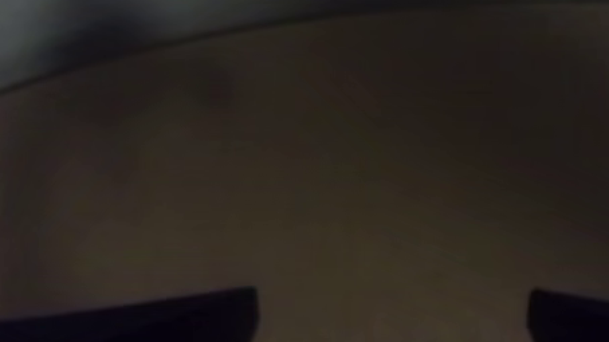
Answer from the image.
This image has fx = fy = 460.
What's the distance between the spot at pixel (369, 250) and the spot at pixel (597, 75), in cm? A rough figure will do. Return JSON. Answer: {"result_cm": 37}
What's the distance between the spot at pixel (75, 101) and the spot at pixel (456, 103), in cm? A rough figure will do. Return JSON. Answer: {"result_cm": 40}
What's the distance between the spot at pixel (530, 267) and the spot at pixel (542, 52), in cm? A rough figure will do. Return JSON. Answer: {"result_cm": 29}
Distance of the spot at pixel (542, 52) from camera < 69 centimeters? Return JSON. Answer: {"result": true}
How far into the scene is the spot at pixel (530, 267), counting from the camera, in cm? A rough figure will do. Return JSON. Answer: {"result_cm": 33}
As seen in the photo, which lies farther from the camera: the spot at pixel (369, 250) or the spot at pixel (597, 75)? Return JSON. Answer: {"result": "spot at pixel (597, 75)"}
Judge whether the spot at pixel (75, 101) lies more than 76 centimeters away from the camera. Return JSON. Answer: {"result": false}
